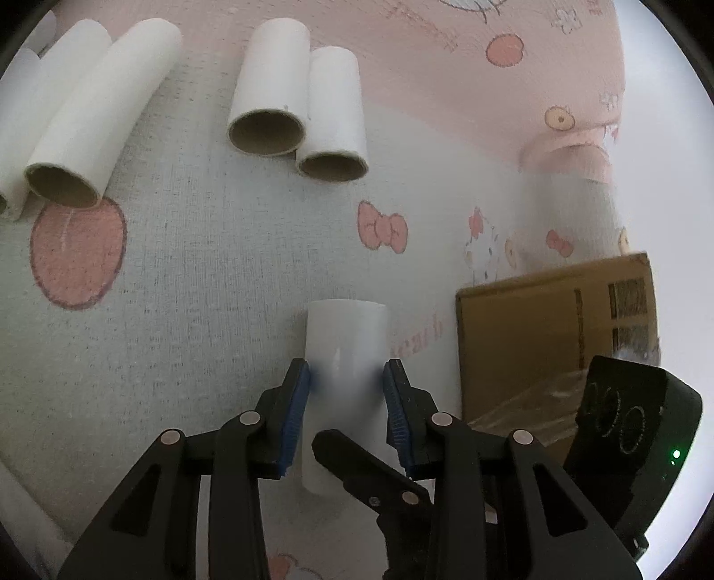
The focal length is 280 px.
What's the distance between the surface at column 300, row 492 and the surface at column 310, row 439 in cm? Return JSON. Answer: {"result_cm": 4.7}
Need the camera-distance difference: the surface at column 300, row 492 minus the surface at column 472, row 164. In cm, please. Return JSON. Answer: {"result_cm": -21.5}
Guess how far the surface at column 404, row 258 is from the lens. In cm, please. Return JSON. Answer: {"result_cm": 21.0}
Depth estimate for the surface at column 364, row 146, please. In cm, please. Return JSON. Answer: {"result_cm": 14.5}
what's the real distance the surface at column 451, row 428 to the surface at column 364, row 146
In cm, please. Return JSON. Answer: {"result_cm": 15.0}
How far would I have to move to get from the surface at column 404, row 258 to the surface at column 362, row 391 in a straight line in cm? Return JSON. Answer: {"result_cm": 12.3}
